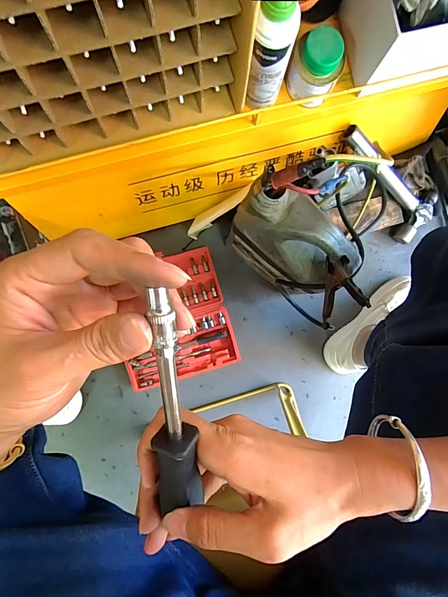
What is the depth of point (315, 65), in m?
0.397
